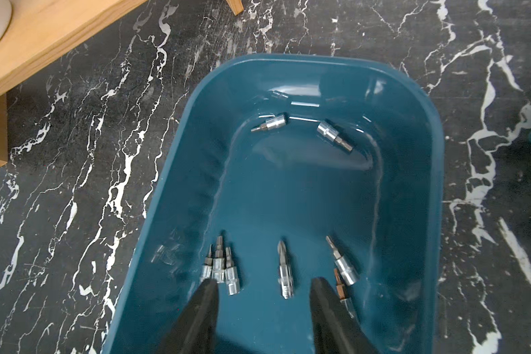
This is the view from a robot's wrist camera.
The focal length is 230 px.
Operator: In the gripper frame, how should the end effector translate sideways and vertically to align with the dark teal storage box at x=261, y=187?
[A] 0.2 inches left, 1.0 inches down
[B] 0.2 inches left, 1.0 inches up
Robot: [A] 0.2 inches left, 1.0 inches down
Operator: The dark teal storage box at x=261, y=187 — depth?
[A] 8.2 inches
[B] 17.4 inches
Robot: [A] 8.2 inches
